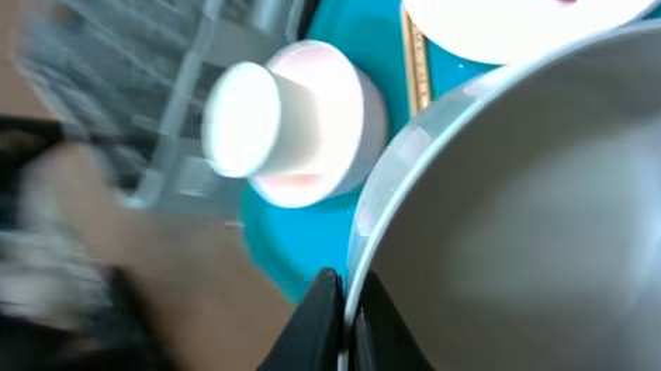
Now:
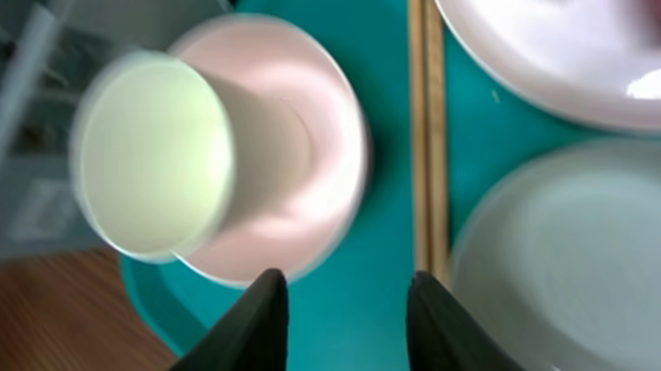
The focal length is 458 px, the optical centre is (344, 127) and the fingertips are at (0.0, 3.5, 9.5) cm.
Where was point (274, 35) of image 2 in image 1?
[312, 49]
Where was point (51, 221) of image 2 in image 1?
[197, 185]
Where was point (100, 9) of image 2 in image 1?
[221, 52]
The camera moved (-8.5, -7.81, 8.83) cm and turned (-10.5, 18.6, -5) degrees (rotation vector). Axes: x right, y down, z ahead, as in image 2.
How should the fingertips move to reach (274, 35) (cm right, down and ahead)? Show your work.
Match in image 1: (312, 49)
Lens distortion: small
With the camera's turn undone = (312, 49) rotated by (10.5, -18.6, 5) degrees = (159, -62)
Disparity in x = 159 - 274 = -115 px
Pixels from centre = 159 - 344 = -185 px
Depth = (focal length × move right - pixels from centre × move ahead) / disparity = (458 × (-8.5) - (-185) × 8.83) / (-115) = (-3893 - (-1633.55)) / (-115) = -2259.45 / (-115) = 19.6 cm
Right of the camera = (x - centre x) × depth / focal length = (274 - 344) × 19.6 / 458 = -3.0 cm
Down from the camera = (y - centre y) × depth / focal length = (35 - 127) × 19.6 / 458 = -3.9 cm
Offset = (right, down, depth) - fingertips = (-3.0, -3.9, 19.6) - (0.0, 3.5, 9.5) = (-3.0, -7.4, 10.1) cm
Would closing now pinch that exact spot? no
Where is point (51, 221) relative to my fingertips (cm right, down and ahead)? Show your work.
Match in image 1: (197, 185)
Lens distortion: small
With the camera's turn undone = (197, 185) rotated by (10.5, -18.6, 5) degrees = (6, 80)
Disparity in y = 80 - 221 = -141 px
Pixels from centre = 80 - 127 = -47 px
Depth = (focal length × move down - pixels from centre × move ahead) / disparity = (458 × (-7.81) - (-47) × 8.83) / (-141) = (-3576.98 - (-415.01)) / (-141) = -3161.97 / (-141) = 22.4 cm
Right of the camera ≈ -14.5 cm
Down from the camera ≈ 4.7 cm
Offset = (right, down, depth) - fingertips = (-14.5, 4.7, 22.4) - (0.0, 3.5, 9.5) = (-14.5, 1.2, 12.9) cm
Would closing now pinch that exact spot? no
